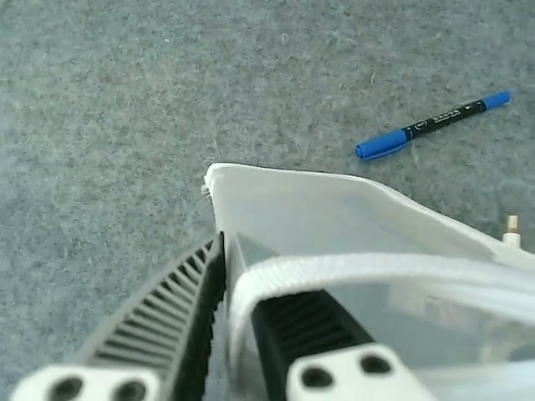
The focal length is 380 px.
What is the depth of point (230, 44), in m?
0.317
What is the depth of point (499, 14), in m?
0.323
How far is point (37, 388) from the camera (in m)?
0.068
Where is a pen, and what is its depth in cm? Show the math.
Position in the image: (383, 145)
Opposite edges: (356, 155), (509, 99)
Span in pixels = √((509 − 356)² + (155 − 99)²) = 163 px
Physical span ≈ 13.1 cm
Depth = focal length × physical span / span in pixels = 380 × 13.1 / 163 = 30.5 cm
